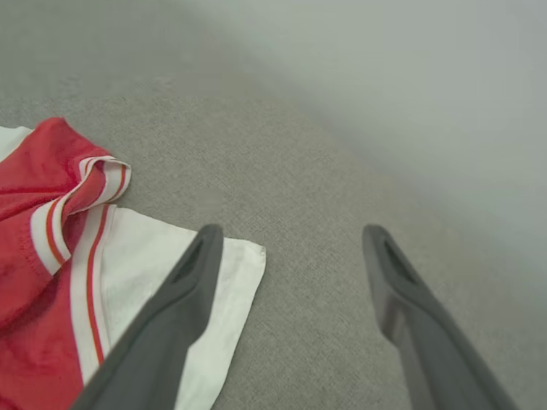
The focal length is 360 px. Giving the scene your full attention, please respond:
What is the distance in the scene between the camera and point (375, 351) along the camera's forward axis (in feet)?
0.81

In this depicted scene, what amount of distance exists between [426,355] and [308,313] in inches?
7.65

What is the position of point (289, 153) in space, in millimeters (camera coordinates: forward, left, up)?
(352, -16, 52)

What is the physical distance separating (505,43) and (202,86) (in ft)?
1.06

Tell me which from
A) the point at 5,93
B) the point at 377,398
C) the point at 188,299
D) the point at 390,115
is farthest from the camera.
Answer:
the point at 390,115

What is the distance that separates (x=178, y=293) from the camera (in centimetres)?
8.4

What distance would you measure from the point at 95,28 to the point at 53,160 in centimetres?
22.3

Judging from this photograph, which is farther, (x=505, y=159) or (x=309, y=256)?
(x=505, y=159)

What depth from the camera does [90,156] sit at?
28.4 centimetres

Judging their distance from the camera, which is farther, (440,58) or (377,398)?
(440,58)

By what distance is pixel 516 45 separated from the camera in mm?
350

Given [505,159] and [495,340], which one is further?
[505,159]

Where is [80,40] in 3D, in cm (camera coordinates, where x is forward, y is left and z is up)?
(39.3, 21.1, 18.1)

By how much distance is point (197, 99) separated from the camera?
371 millimetres

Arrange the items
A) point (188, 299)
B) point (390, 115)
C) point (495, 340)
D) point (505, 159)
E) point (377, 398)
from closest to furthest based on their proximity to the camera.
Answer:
point (188, 299) < point (377, 398) < point (495, 340) < point (505, 159) < point (390, 115)

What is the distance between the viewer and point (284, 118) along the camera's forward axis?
38.8cm

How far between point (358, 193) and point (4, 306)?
285mm

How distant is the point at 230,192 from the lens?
1.003 feet

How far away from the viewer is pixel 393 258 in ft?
0.30

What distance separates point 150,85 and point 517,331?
415 mm

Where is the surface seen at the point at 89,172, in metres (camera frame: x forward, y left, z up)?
(0.259, 0.133, 0.024)

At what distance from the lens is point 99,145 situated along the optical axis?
1.019ft

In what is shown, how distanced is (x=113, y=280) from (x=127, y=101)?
0.19 metres
